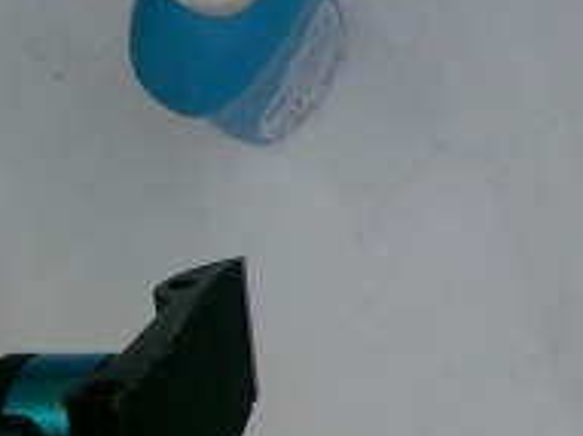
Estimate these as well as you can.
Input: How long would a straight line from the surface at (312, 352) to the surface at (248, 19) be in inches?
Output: 8.9 inches
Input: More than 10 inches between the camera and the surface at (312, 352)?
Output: yes
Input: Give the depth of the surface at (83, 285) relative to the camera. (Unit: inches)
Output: 16.5 inches
